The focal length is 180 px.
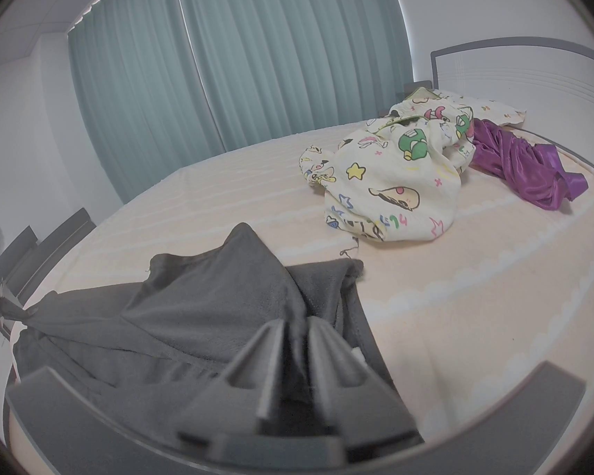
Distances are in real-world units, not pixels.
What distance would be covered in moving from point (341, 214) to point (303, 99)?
4.791ft

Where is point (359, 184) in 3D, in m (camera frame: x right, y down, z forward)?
(0.066, -0.055, 0.177)

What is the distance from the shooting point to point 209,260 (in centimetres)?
17.6

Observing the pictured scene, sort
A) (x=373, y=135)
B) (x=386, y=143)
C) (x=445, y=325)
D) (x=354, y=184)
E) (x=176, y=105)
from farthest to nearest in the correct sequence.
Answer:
1. (x=176, y=105)
2. (x=373, y=135)
3. (x=386, y=143)
4. (x=354, y=184)
5. (x=445, y=325)

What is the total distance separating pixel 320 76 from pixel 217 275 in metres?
1.581

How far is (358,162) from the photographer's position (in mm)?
186

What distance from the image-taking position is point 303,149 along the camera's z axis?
1.839 ft

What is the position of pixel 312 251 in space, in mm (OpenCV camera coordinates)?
(15, 14, 177)

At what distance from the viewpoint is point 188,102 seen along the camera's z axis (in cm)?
115.5

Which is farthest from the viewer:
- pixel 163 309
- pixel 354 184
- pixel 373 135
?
pixel 373 135

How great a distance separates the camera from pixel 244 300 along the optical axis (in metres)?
0.124

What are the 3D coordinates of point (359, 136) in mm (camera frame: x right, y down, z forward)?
(95, -150, 240)

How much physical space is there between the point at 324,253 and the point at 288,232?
0.060m

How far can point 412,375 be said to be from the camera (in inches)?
3.07

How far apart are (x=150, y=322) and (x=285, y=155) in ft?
1.869

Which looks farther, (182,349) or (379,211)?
(379,211)

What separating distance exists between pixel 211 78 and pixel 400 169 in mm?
1680

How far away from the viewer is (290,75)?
41.82 inches

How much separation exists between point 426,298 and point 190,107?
1873 mm

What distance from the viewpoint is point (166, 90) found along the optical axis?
3.470 feet

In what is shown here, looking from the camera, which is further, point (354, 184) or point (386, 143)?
point (386, 143)

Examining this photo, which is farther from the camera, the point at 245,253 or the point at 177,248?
the point at 177,248

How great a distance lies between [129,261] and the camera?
0.791 ft
